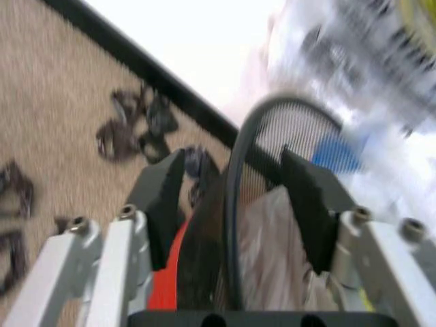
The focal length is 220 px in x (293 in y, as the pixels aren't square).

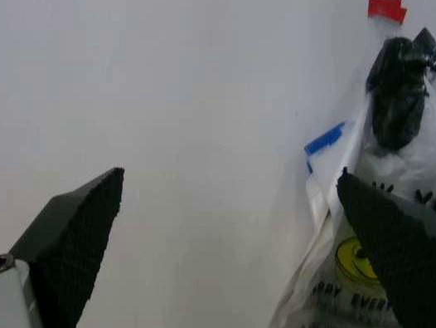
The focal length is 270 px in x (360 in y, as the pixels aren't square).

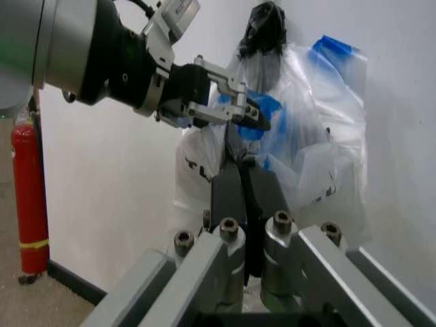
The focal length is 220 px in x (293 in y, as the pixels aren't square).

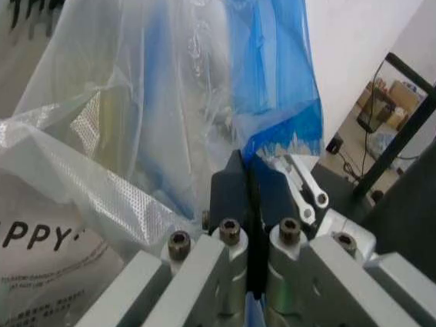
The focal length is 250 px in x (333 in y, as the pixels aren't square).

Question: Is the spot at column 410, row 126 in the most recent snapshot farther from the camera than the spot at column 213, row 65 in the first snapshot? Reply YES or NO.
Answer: YES.

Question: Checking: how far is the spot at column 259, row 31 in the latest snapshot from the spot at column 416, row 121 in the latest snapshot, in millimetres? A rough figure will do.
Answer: 1344 millimetres.

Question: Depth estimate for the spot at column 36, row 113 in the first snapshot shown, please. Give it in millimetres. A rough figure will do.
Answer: 334 millimetres.

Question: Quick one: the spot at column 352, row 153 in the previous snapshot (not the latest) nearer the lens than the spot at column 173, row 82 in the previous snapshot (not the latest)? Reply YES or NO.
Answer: NO.

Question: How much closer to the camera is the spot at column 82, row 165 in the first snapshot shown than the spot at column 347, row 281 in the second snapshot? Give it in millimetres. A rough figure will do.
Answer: 128 millimetres.

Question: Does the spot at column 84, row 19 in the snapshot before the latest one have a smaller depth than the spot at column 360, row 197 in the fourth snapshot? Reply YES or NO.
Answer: YES.

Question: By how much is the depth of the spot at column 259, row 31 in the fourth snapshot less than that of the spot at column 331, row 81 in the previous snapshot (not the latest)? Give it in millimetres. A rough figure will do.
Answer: 212 millimetres.

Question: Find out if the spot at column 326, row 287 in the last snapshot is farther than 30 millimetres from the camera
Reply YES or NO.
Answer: YES.

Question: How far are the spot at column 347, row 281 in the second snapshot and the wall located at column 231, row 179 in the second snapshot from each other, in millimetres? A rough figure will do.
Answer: 240 millimetres.

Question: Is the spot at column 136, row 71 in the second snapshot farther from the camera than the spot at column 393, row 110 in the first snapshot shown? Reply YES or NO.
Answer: YES.

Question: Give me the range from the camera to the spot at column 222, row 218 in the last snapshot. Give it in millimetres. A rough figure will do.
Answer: 99 millimetres.

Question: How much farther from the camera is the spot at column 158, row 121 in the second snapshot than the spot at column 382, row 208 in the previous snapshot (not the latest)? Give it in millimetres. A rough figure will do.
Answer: 120 millimetres.

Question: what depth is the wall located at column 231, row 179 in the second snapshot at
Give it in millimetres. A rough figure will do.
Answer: 486 millimetres.

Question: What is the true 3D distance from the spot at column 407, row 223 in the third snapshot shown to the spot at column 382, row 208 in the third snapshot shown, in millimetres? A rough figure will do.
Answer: 37 millimetres.

